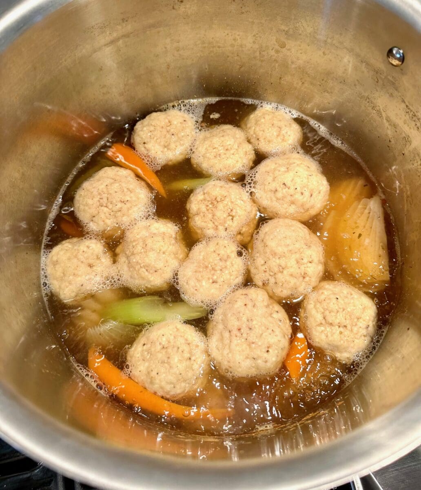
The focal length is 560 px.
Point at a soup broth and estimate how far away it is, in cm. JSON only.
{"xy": [219, 388], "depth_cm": 36.4}
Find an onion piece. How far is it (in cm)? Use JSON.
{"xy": [364, 241], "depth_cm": 40.6}
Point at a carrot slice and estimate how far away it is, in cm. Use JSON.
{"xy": [142, 393], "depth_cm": 36.0}
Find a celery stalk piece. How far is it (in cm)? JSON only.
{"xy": [150, 310], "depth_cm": 38.5}
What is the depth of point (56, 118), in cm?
41.2
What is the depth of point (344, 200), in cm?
42.3
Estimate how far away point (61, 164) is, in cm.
43.5
